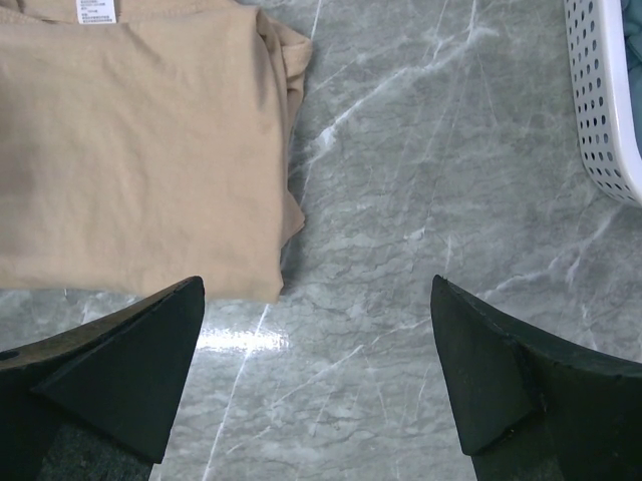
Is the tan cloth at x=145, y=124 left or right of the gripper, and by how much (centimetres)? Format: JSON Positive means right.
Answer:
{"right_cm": -13.6}
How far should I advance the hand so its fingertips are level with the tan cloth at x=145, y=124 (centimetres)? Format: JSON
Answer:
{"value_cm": 17.7}
